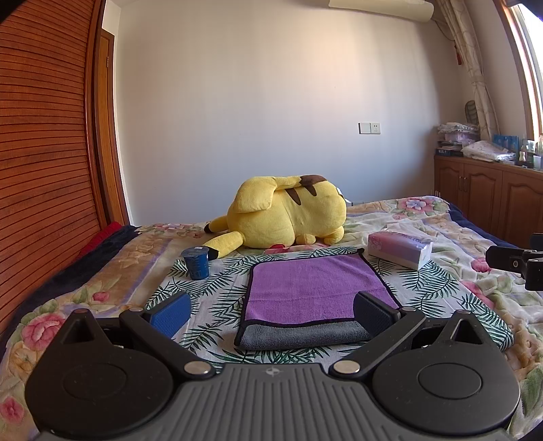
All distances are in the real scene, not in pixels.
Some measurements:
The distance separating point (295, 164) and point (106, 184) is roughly 1.26 metres.
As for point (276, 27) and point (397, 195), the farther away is point (397, 195).
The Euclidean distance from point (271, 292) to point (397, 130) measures 1.73 metres.
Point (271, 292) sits 0.50 metres from the camera.
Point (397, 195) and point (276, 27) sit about 1.59 metres from each other.
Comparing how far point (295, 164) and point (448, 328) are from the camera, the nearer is point (448, 328).
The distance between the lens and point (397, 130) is 1.63 metres.
